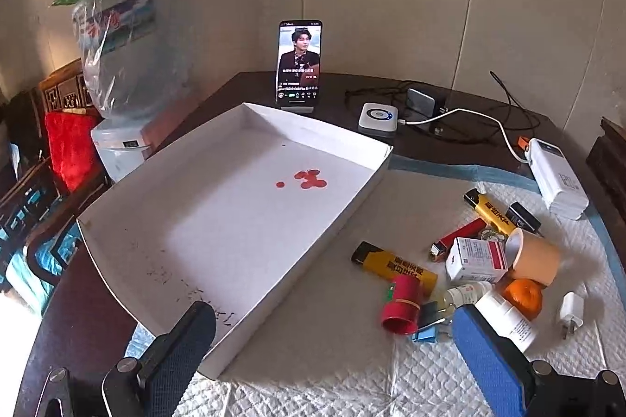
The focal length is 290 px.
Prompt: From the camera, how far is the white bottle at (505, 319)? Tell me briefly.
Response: 18.7 cm.

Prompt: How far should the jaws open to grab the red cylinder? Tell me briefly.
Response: Close to 2.5 cm.

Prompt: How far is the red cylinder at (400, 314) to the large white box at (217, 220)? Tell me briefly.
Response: That's roughly 20.7 cm.

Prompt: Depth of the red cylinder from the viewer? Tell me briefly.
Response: Somewhere near 19.8 cm.

